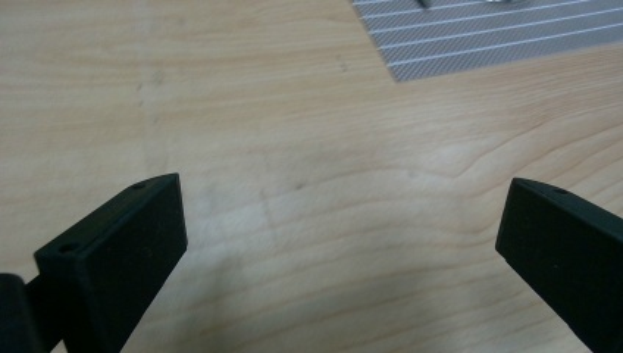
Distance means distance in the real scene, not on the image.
(1) What distance is there between pixel (488, 200) and pixel (275, 124)?
Solution: About 0.10 metres.
(2) Give me the range from the camera to pixel (107, 143).
Solution: About 0.13 metres.
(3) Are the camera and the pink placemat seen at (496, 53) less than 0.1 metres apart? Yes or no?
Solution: I can't find the pink placemat in this picture.
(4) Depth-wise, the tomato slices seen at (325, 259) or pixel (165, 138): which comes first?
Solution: I don't see the tomato slices anywhere in the frame.
